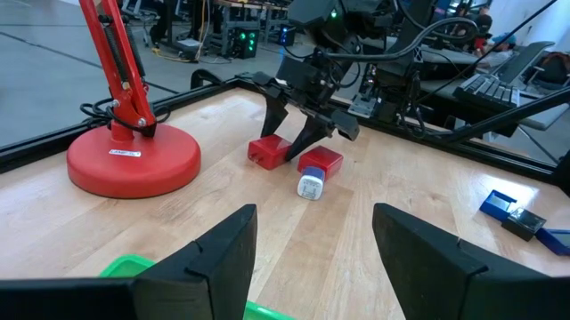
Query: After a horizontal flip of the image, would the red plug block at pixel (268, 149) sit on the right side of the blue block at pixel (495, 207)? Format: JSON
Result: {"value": "yes"}
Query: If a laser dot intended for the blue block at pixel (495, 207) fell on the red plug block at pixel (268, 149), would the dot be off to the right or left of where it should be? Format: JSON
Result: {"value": "left"}
